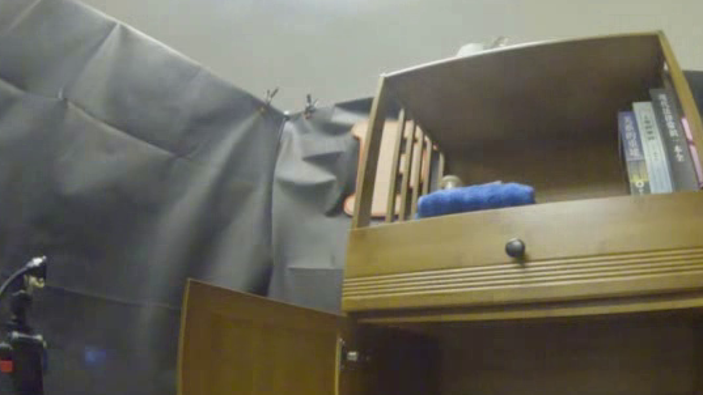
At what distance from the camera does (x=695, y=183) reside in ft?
1.62

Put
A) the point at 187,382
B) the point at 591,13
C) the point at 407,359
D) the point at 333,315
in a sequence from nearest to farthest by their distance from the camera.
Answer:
the point at 187,382 < the point at 333,315 < the point at 407,359 < the point at 591,13

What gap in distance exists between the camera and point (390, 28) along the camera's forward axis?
7.932 feet

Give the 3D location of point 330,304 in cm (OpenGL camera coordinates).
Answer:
(-5.8, -28.7, -100.1)

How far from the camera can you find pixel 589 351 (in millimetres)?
696

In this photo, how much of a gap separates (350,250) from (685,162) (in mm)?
578

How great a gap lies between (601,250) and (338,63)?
2477 millimetres

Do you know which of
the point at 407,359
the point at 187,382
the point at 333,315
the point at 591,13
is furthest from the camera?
the point at 591,13

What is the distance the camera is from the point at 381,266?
626mm

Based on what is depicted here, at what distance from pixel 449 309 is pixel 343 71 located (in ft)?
7.98

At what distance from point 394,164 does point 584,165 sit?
485 mm

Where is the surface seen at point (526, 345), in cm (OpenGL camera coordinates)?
(36.0, -35.3, -77.0)

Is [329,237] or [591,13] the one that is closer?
[329,237]

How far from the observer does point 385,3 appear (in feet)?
7.52

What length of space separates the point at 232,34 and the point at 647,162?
262.8cm

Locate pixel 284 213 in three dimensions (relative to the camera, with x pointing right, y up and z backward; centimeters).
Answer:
(-19.0, -4.5, -118.3)

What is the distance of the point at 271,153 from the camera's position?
125.2cm

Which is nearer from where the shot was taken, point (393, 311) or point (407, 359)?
point (393, 311)

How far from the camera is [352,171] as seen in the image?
4.081ft

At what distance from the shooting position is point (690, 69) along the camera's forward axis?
91.3 centimetres

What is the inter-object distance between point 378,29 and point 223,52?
1043 mm

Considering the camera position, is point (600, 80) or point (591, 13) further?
point (591, 13)

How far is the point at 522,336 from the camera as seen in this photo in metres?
0.78
